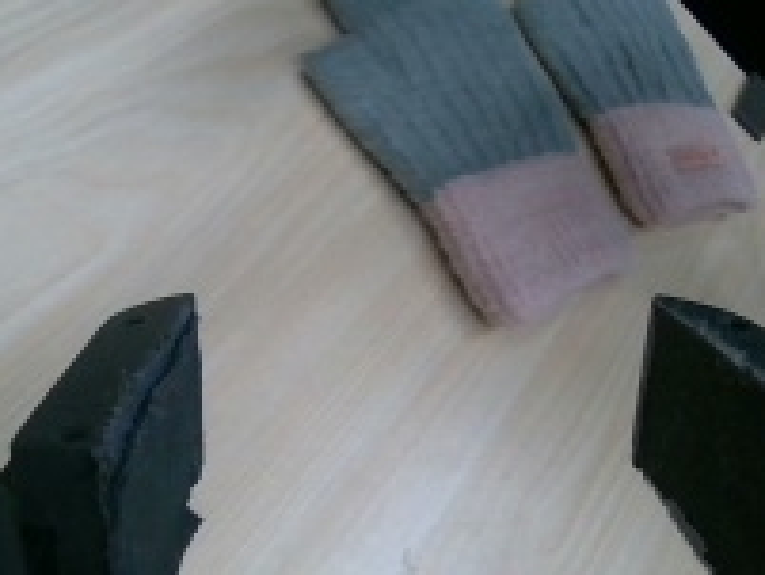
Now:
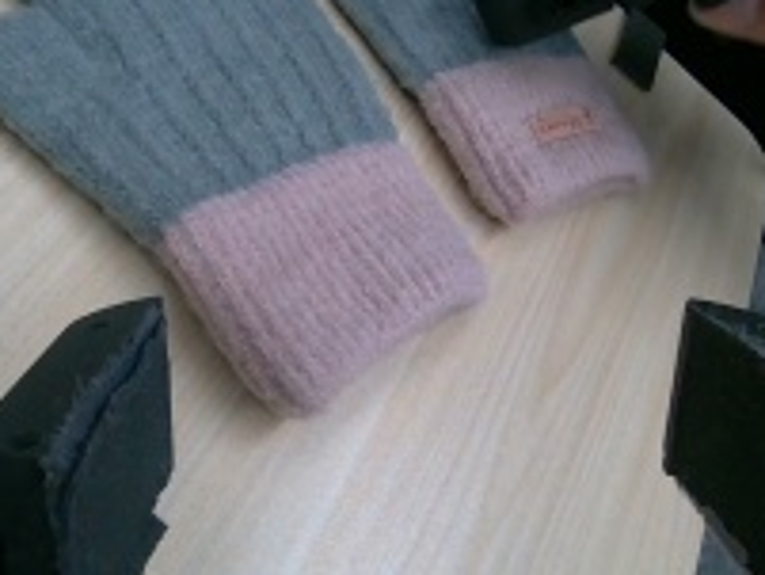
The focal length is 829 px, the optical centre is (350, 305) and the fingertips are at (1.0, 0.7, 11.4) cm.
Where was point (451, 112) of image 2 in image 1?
[614, 139]
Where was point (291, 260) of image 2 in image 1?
[511, 223]
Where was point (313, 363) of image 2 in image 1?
[525, 291]
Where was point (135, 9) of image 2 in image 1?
[412, 42]
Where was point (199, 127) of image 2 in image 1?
[453, 128]
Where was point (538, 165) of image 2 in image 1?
[675, 185]
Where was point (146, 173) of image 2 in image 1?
[422, 154]
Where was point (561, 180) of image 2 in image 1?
[690, 198]
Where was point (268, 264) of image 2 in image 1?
[497, 223]
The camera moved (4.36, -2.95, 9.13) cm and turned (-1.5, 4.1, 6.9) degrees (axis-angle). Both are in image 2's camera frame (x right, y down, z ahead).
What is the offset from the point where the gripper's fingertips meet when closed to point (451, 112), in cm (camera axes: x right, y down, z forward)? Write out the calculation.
Same point in image 1: (614, 139)
Lens distortion: small
With the camera's turn undone = (614, 139) rotated by (1.5, -4.1, -6.9) degrees = (529, 93)
Parallax in x = 529 - 451 = 78 px
Pixels from centre = 529 - 350 = 179 px
Depth = (focal length × move right - pixels from centre × move ahead) / parallax = (829 × 4.36 - 179 × 9.13) / 78 = (3614.44 - 1634.27) / 78 = 1980.17 / 78 = 25.4 cm
Right of the camera = (x - centre x) × depth / focal length = (451 - 350) × 25.4 / 829 = 3.1 cm
Down from the camera = (y - centre y) × depth / focal length = (112 - 305) × 25.4 / 829 = -5.9 cm
From the fingertips = (right, down, depth) - fingertips = (3.1, -5.9, 25.4) - (1.0, 0.7, 11.4) = (2.1, -6.6, 14.0) cm
Would the fingertips close on that exact spot? no
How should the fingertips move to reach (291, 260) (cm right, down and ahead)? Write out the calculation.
Same point in image 1: (511, 223)
Lens distortion: small
With the camera's turn undone = (511, 223) rotated by (1.5, -4.1, -6.9) degrees = (439, 187)
Parallax in x = 439 - 291 = 148 px
Pixels from centre = 439 - 350 = 89 px
Depth = (focal length × move right - pixels from centre × move ahead) / parallax = (829 × 4.36 - 89 × 9.13) / 148 = (3614.44 - 812.57) / 148 = 2801.87 / 148 = 18.9 cm
Right of the camera = (x - centre x) × depth / focal length = (291 - 350) × 18.9 / 829 = -1.3 cm
Down from the camera = (y - centre y) × depth / focal length = (260 - 305) × 18.9 / 829 = -1.0 cm
From the fingertips = (right, down, depth) - fingertips = (-1.3, -1.0, 18.9) - (1.0, 0.7, 11.4) = (-2.3, -1.7, 7.5) cm
Would the fingertips close on that exact spot? no
